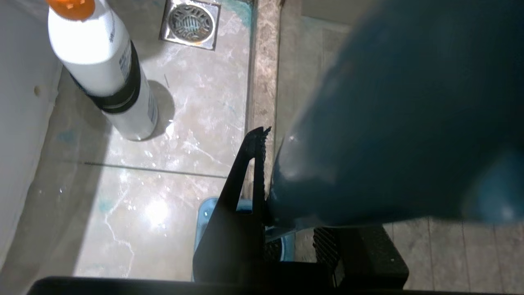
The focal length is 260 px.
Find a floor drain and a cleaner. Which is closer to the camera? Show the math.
Floor drain: pixel (191, 18), depth: about 47.8 cm
Cleaner: pixel (106, 81), depth: about 25.4 cm
Comparison: 25.4 < 47.8
Answer: cleaner
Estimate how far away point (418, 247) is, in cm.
48.3
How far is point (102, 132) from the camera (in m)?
0.411
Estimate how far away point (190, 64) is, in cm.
45.8
